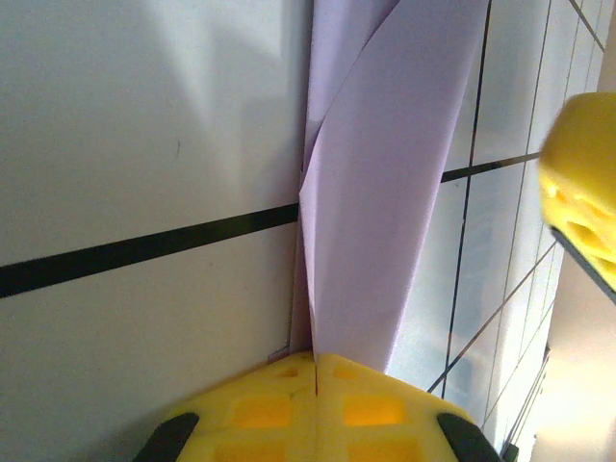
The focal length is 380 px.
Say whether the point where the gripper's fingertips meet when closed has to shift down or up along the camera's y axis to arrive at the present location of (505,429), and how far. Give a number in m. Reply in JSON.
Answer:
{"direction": "down", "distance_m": 0.165}

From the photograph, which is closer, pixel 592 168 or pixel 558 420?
pixel 592 168

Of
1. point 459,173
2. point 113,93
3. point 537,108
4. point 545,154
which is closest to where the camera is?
point 113,93

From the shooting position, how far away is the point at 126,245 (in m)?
0.057

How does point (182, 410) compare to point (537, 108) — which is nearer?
point (182, 410)

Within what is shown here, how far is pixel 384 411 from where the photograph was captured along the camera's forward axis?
0.072 metres

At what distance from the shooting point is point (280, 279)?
85 mm

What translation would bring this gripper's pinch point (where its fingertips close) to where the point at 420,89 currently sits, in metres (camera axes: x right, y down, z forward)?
(0.030, -0.074, 0.012)

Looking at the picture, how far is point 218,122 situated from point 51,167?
2.7cm

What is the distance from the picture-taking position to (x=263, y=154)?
74 millimetres

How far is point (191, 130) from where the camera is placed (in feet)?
0.202

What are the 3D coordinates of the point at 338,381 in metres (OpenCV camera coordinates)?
(0.006, 0.030, 0.076)

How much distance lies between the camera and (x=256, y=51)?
6.8 cm

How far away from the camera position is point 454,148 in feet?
0.476

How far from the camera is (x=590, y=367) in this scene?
1.803 feet

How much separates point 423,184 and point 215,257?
0.072 metres

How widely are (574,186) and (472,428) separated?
47 millimetres

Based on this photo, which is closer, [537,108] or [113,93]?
[113,93]

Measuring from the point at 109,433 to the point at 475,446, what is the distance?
0.187 ft

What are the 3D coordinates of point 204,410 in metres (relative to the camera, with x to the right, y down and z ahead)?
(-0.018, 0.031, 0.066)

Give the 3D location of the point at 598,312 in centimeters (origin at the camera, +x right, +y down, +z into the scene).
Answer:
(40.8, 11.1, 52.6)

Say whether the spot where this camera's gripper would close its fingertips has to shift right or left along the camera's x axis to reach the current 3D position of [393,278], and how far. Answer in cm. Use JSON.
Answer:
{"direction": "right", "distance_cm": 2.4}

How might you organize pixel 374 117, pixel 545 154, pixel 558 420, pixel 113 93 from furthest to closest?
pixel 558 420, pixel 374 117, pixel 545 154, pixel 113 93

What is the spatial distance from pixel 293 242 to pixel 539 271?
353 millimetres

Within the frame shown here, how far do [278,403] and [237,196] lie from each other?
0.130 feet

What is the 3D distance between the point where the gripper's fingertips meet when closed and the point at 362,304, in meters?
0.023

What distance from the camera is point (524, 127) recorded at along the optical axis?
0.218m
